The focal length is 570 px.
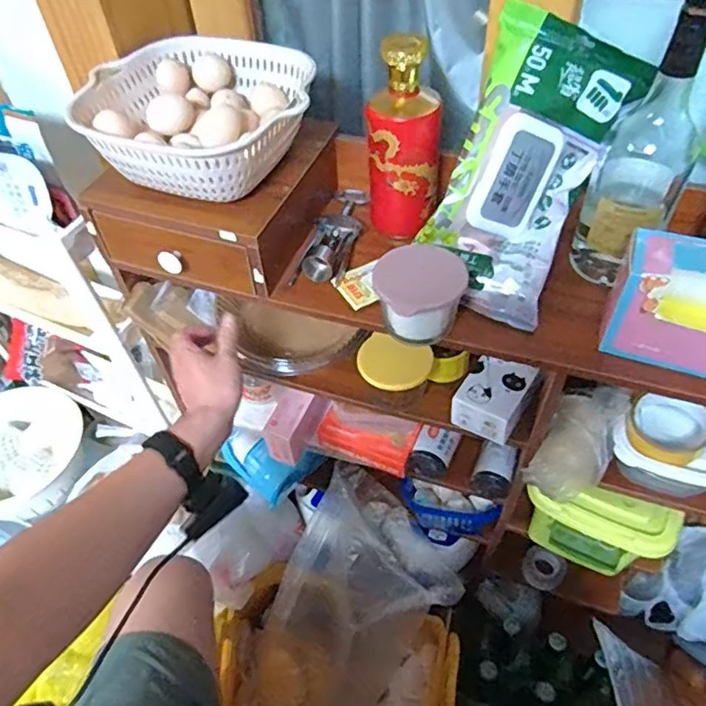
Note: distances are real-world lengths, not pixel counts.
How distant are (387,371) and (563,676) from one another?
2.128 feet

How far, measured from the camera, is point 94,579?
476mm

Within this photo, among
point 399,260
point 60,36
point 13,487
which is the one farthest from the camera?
point 13,487

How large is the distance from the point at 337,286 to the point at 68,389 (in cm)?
76.3

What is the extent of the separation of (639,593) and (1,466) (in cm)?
126.0

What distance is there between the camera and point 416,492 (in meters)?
0.94

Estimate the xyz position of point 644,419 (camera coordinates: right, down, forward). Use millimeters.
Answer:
(345, 79, 679)

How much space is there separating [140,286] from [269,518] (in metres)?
0.46

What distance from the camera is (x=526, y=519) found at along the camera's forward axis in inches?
32.75

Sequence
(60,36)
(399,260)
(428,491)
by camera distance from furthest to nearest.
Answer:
(428,491) > (60,36) > (399,260)

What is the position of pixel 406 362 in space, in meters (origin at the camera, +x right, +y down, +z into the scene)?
(0.066, 0.012, 0.704)

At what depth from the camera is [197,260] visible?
65.9 cm

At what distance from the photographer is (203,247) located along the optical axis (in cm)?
64.7

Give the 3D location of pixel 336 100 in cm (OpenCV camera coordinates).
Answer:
(-2.4, -36.0, 81.4)

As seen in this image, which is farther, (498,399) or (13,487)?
(13,487)

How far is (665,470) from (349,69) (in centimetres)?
64.7

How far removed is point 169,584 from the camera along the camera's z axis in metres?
0.75

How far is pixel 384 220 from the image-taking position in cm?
70.6

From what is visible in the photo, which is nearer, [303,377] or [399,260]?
[399,260]

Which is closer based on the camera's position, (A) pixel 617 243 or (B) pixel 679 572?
(A) pixel 617 243

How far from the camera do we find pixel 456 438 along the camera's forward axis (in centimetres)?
84.9

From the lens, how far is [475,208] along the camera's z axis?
0.60m

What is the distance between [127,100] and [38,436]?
715 mm
